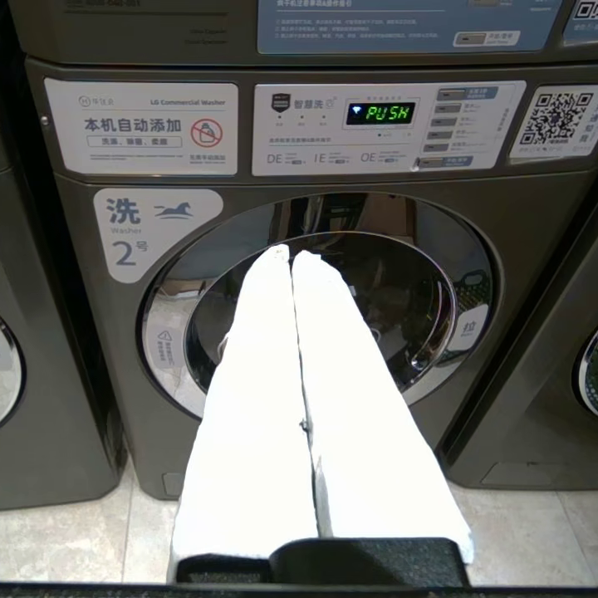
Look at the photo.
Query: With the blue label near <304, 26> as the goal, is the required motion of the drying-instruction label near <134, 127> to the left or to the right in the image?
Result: right
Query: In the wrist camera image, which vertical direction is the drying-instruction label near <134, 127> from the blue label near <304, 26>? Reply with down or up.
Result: down
